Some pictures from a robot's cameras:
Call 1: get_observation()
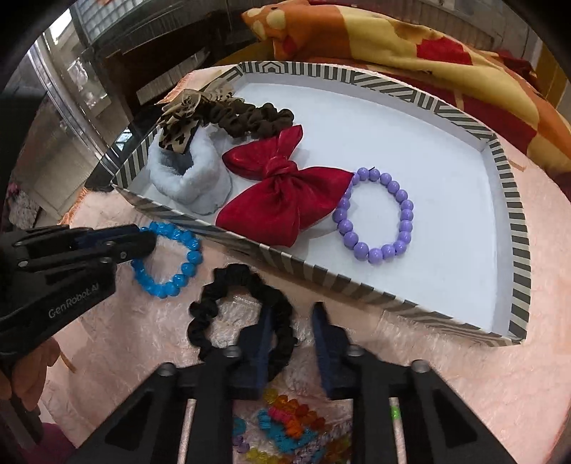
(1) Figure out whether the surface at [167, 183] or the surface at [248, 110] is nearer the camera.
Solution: The surface at [167, 183] is in front.
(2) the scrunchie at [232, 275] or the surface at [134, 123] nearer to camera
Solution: The scrunchie at [232, 275] sits closer.
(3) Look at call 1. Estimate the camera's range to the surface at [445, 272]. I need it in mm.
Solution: Looks like 122 millimetres.
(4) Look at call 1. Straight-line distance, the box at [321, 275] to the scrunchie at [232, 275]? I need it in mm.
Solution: Around 53 millimetres.
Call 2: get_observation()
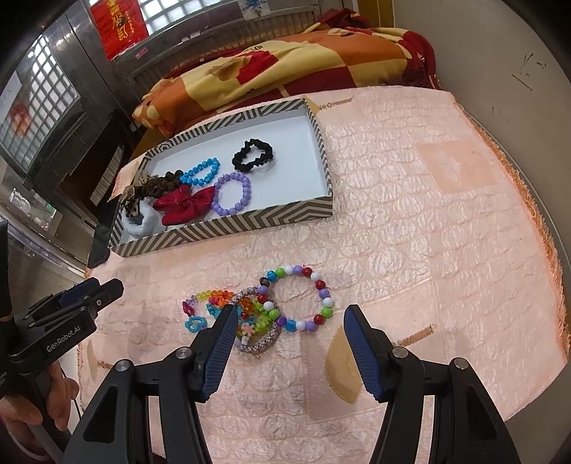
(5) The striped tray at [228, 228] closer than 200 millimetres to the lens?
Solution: no
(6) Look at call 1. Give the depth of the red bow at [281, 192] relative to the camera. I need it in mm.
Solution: 125 millimetres.
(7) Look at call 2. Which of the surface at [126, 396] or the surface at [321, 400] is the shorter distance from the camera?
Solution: That's the surface at [126, 396].
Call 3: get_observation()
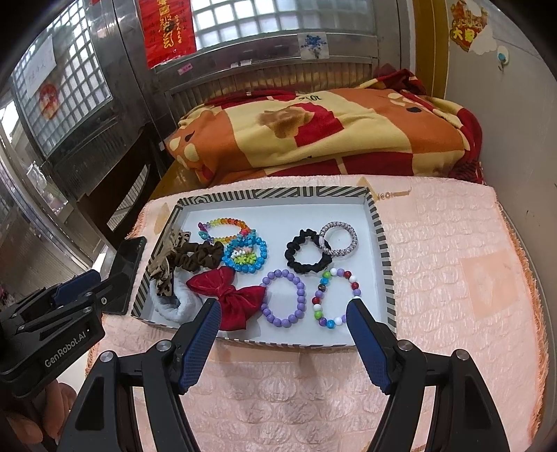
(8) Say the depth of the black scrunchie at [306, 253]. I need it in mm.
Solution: Depth: 289 millimetres.
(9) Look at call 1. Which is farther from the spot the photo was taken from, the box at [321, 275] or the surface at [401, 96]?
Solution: The surface at [401, 96] lies farther out.
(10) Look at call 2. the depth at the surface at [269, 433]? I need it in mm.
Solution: Roughly 152 millimetres from the viewpoint.
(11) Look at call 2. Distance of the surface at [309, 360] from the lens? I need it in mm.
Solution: Depth: 177 millimetres.
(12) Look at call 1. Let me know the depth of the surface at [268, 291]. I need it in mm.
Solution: The surface at [268, 291] sits about 122 millimetres away.
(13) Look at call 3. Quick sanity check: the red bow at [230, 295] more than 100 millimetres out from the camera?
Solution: yes
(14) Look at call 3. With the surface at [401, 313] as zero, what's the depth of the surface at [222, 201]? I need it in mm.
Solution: Roughly 132 millimetres.
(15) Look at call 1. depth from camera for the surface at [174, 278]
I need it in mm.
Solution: Approximately 131 millimetres.
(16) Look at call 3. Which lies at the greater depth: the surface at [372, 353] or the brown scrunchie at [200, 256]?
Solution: The brown scrunchie at [200, 256], I'd say.
